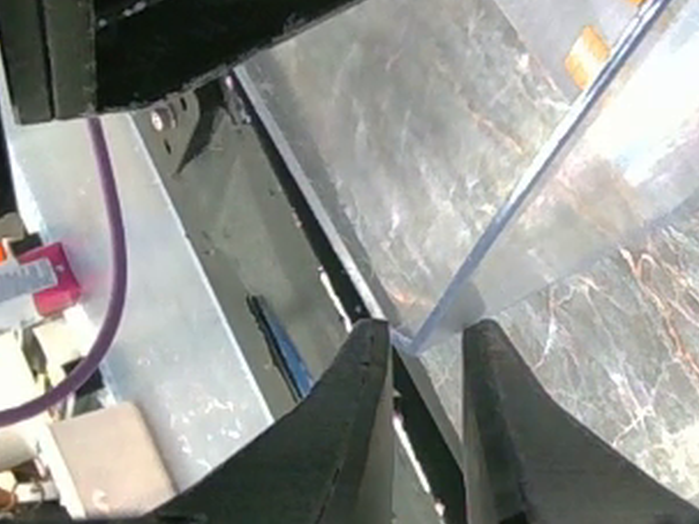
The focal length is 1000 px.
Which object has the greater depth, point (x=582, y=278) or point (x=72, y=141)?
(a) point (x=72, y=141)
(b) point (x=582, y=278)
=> (a)
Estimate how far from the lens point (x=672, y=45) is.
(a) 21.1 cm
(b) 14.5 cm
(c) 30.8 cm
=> (b)
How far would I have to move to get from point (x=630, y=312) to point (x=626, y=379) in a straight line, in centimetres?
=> 1.8 cm
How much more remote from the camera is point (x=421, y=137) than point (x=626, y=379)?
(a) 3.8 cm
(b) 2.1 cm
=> (a)
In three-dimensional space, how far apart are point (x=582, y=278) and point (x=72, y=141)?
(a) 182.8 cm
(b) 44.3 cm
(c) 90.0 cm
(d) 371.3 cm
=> (b)
